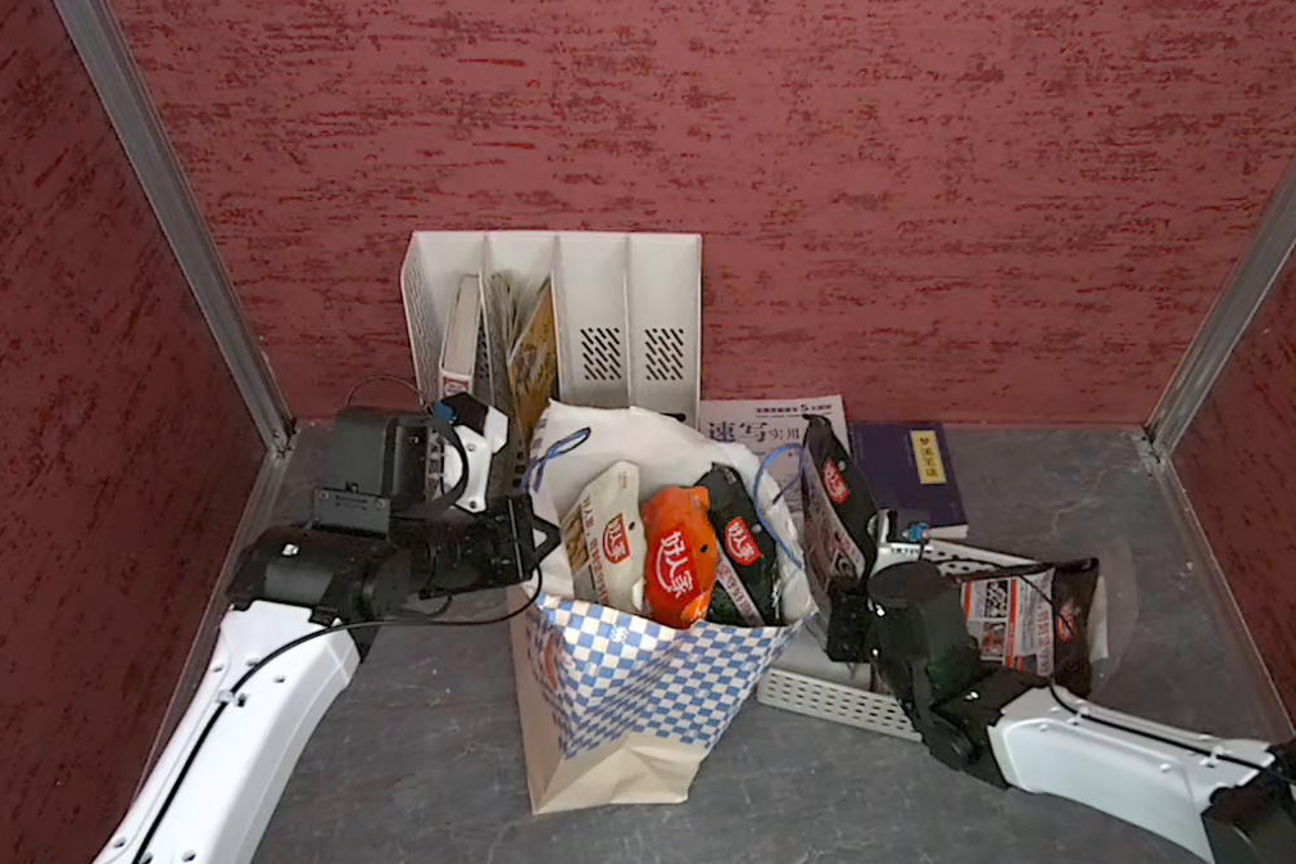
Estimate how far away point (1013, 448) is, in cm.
122.6
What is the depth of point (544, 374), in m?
1.096
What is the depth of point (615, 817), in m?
0.903
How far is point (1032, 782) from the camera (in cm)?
63.1
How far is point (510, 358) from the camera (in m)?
0.974
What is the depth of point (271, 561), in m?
0.527
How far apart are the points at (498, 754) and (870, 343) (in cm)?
66.8
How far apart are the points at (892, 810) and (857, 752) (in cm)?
6.6
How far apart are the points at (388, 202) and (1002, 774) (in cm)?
84.4
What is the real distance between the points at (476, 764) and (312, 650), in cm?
47.8
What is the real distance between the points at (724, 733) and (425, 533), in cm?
34.2
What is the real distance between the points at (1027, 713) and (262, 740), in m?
0.478
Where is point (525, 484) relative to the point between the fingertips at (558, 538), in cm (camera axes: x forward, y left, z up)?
-0.1, 2.8, 4.5
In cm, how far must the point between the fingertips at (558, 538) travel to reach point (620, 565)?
8.0
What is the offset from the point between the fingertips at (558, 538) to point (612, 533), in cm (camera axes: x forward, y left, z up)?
8.1, -3.9, 0.3
